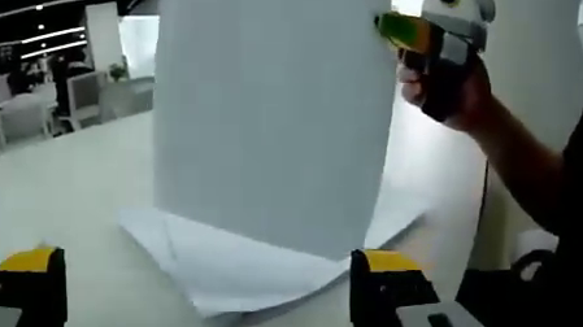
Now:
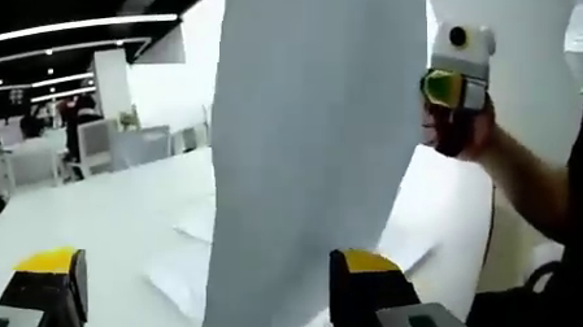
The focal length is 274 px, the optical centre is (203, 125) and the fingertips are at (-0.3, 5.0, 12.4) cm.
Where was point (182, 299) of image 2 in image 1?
[161, 255]
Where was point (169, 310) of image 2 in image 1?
[148, 267]
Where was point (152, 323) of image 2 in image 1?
[130, 281]
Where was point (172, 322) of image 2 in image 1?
[151, 282]
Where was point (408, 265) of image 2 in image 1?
[395, 231]
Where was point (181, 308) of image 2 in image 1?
[161, 265]
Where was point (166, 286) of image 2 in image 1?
[146, 240]
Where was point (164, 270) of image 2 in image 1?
[143, 224]
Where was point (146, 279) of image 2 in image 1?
[123, 230]
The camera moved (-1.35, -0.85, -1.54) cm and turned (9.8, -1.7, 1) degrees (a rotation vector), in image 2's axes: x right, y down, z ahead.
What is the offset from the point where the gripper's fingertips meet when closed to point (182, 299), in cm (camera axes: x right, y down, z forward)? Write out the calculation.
In image 1: (161, 255)
Lens distortion: too large to triangulate
Depth ≈ 26.9 cm
Right of the camera ≈ -2.4 cm
Down from the camera ≈ 19.9 cm
Offset = (right, down, depth) − fingertips = (-2.4, 19.9, 26.9) − (-0.3, 5.0, 12.4) = (-2.1, 14.9, 14.5) cm
Between the fingers? no
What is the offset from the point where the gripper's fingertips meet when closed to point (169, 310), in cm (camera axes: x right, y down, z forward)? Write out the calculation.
In image 1: (148, 267)
Lens distortion: too large to triangulate
Depth ≈ 25.1 cm
Right of the camera ≈ -3.8 cm
Down from the camera ≈ 20.5 cm
Offset = (right, down, depth) − fingertips = (-3.8, 20.5, 25.1) − (-0.3, 5.0, 12.4) = (-3.5, 15.5, 12.7) cm
Between the fingers? no
